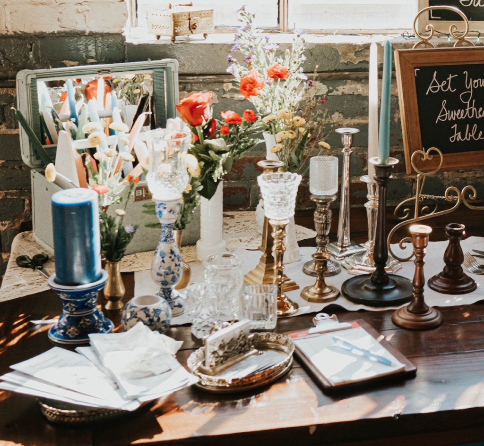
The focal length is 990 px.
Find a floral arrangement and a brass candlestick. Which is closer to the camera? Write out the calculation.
Floral arrangement: at (279, 92), depth ≈ 213.3 cm
Brass candlestick: at (266, 246), depth ≈ 192.0 cm
Comparison: 192.0 < 213.3
Closer: brass candlestick
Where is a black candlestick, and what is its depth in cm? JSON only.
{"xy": [379, 280], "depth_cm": 191.5}
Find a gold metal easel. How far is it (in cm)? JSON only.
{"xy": [419, 156], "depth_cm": 201.5}
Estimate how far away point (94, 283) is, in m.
1.729
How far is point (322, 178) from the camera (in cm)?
195.3
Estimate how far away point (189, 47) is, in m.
2.318
